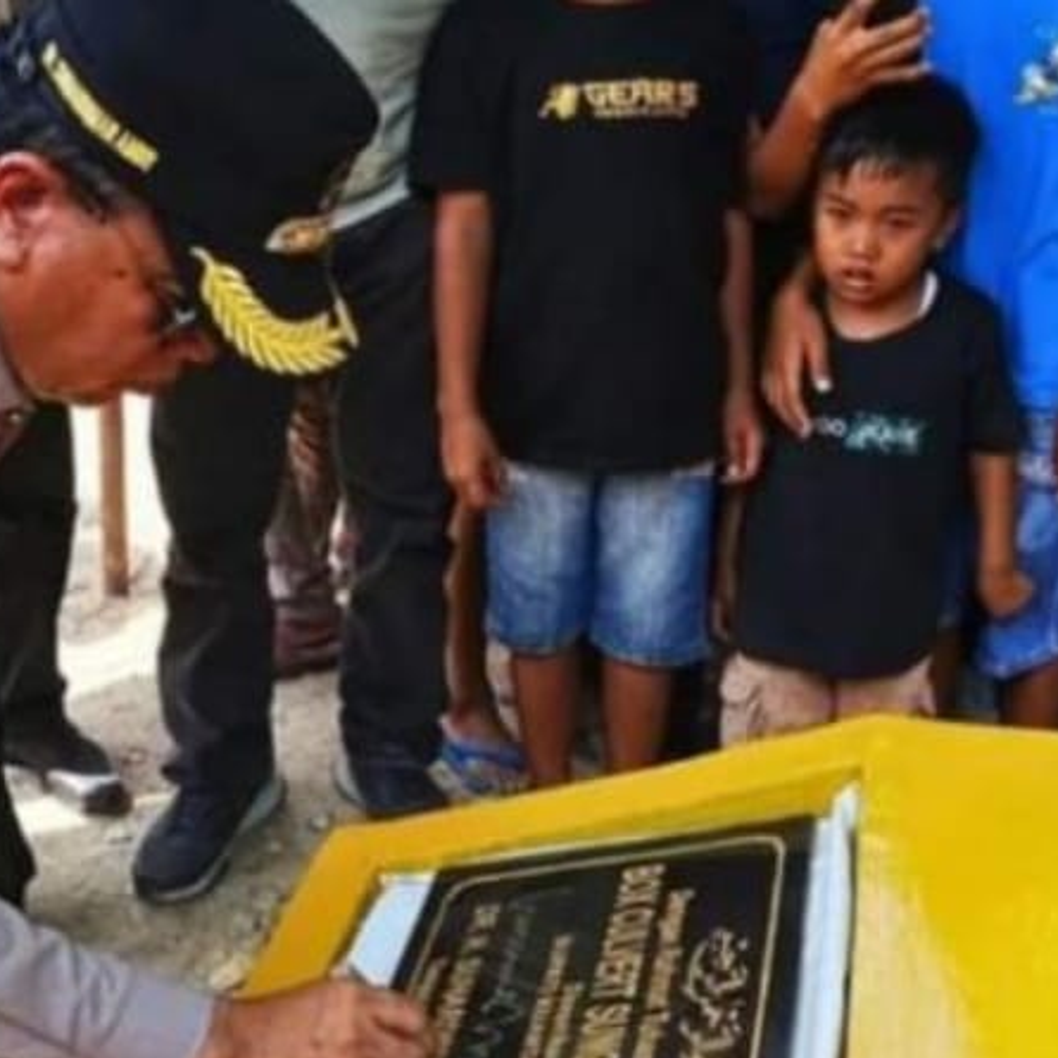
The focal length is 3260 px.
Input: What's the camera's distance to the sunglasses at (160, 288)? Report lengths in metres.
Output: Around 2.74m
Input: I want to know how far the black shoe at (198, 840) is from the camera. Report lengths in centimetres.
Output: Around 437cm
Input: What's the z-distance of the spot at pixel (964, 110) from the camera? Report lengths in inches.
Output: Around 155in
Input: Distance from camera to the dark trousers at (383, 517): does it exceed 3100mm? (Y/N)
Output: Y
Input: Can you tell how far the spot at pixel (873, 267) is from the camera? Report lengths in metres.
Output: Around 3.95m
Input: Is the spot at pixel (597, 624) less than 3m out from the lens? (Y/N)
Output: N
